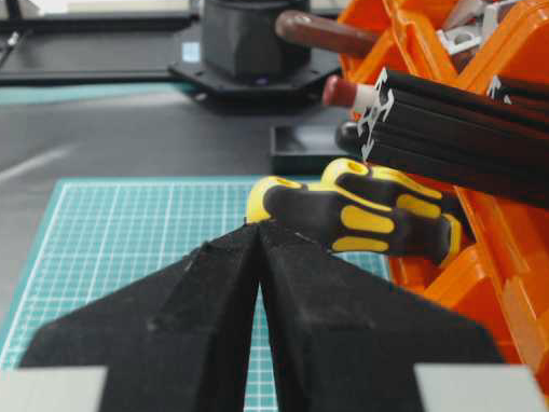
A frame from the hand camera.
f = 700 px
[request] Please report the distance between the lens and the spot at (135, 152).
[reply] Its depth is about 594 mm.
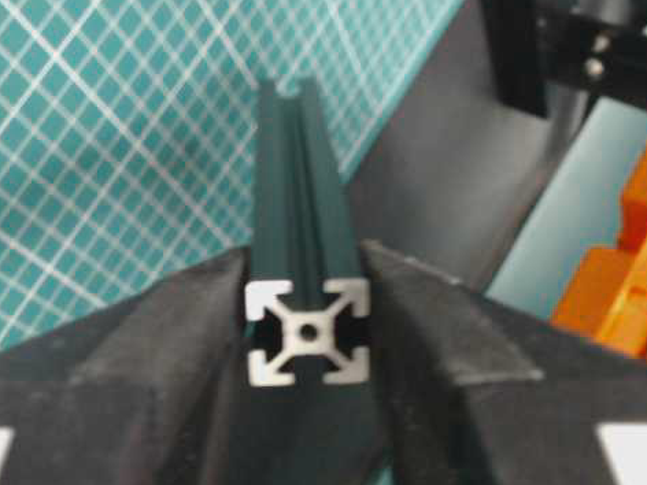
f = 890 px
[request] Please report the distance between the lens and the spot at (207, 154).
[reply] Its depth is about 316 mm.
